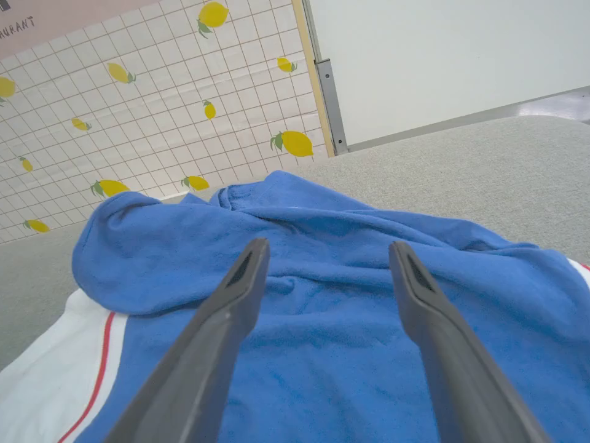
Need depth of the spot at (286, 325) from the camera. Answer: The spot at (286, 325) sits about 186 mm away.
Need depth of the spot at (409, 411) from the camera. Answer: The spot at (409, 411) sits about 140 mm away.
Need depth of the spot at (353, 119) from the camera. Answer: The spot at (353, 119) sits about 1034 mm away.
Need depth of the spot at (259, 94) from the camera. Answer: The spot at (259, 94) sits about 818 mm away.
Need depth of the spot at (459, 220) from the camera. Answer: The spot at (459, 220) sits about 197 mm away.
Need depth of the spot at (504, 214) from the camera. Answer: The spot at (504, 214) sits about 229 mm away.
